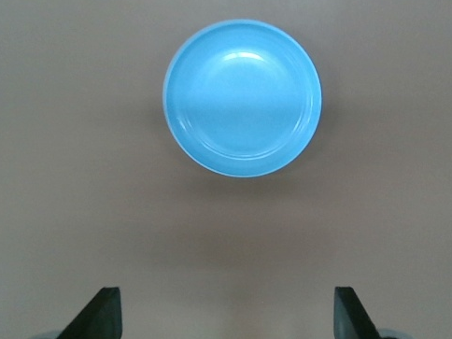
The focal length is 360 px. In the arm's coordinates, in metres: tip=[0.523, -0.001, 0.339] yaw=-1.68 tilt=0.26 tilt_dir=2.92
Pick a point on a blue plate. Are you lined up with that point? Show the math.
Blue plate: pixel (243, 88)
Spot straight below the gripper: (249, 119)
Offset right in the picture: about -0.007 m
Offset up in the picture: about 0.040 m
Picture right, in the arm's axes = (cos(yaw), sin(yaw)) = (cos(-1.68), sin(-1.68)) = (-0.109, -0.994)
Picture up, in the arm's axes = (-sin(yaw), cos(yaw)) = (0.994, -0.109)
Move = offset right * picture right + offset up * picture up = -0.007 * (-0.109, -0.994) + 0.040 * (0.994, -0.109) = (0.041, 0.003) m
Target = tip + move = (0.523, -0.001) + (0.041, 0.003) = (0.564, 0.002) m
Length of the move = sqrt(0.041^2 + 0.003^2) = 0.041 m
Lined up (within 0.02 m)? 0.041 >= 0.02, so no
